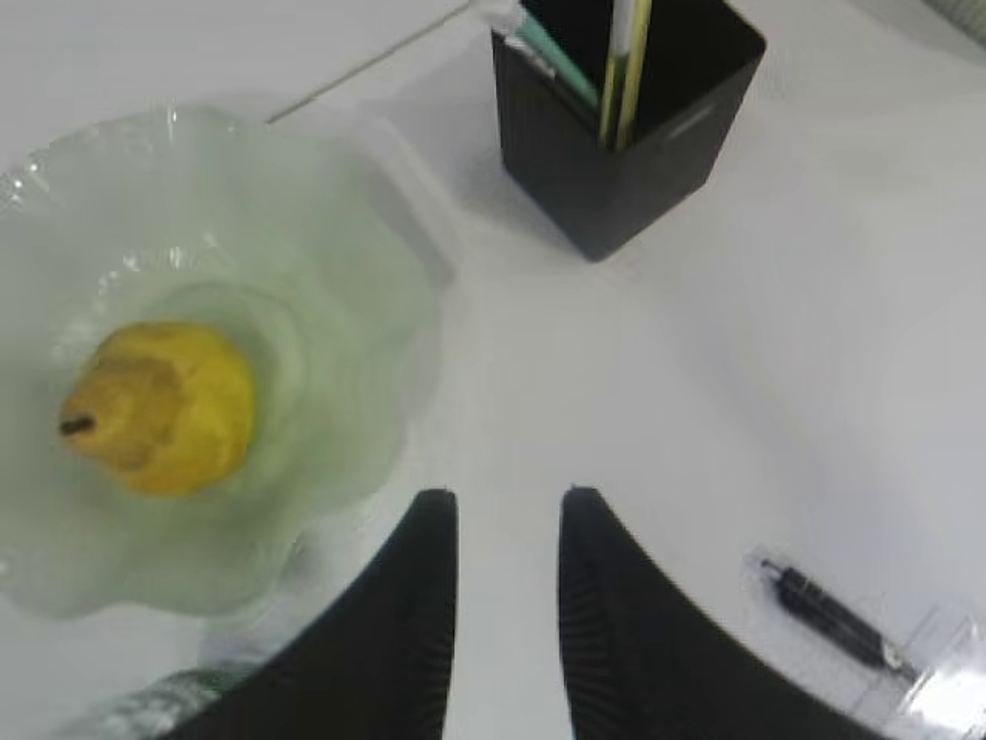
quick one: does the yellow pear near (162,406) move right or left to get to the black pen holder near (632,122)?

right

Quick check: is the gripper on the right side of the green ruffled plate near (362,232)? Answer yes or no.

yes

On the screen, to get to the black pen holder near (632,122), which vertical direction does the yellow pear near (162,406) need to take?

up

Which is it in the photo: is the yellow pear near (162,406) up or down from the green ruffled plate near (362,232)?

down

